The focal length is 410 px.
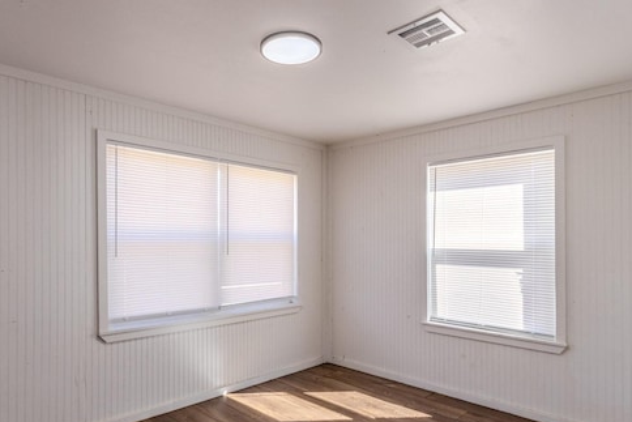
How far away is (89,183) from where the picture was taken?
2.92 metres

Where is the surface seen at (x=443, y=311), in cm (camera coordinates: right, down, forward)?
(120, 97, 396)

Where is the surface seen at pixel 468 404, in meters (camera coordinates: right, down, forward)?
(1.33, 1.71, 3.64)

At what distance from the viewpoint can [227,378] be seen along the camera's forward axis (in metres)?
3.72

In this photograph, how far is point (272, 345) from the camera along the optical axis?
13.7 feet

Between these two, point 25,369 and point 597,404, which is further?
point 597,404

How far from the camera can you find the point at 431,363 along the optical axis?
395 cm

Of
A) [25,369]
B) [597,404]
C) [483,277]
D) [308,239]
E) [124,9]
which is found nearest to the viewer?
[124,9]

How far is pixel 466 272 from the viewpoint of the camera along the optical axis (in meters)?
3.84

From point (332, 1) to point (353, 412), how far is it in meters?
3.00

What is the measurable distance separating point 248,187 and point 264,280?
97 cm

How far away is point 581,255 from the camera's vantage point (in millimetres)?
3263

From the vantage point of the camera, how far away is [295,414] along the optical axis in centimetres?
327

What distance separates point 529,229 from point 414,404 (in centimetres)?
177

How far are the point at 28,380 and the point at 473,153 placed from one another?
3905 millimetres

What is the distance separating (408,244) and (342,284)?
0.95 metres

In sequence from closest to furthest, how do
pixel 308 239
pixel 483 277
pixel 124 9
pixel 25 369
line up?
pixel 124 9 → pixel 25 369 → pixel 483 277 → pixel 308 239

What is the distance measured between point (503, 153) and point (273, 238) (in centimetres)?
227

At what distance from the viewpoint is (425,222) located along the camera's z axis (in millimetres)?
4068

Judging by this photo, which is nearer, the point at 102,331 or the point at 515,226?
the point at 102,331

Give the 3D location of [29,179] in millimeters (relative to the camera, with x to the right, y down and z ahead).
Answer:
(-1936, -211, 2618)

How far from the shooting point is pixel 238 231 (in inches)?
155

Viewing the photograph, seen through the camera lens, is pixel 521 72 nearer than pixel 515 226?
Yes
